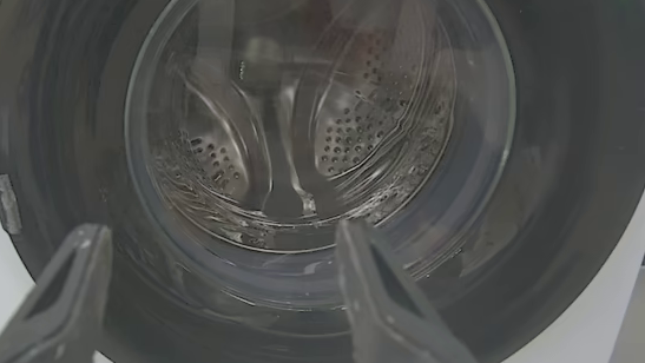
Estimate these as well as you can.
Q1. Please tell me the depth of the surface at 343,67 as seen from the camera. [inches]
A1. 19.4

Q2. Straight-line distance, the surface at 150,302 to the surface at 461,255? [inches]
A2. 10.4

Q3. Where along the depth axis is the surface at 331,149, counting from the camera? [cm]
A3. 52.9

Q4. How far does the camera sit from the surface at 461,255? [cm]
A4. 51.2

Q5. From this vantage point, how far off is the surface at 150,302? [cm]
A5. 45.7

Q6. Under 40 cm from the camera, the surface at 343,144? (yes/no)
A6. no

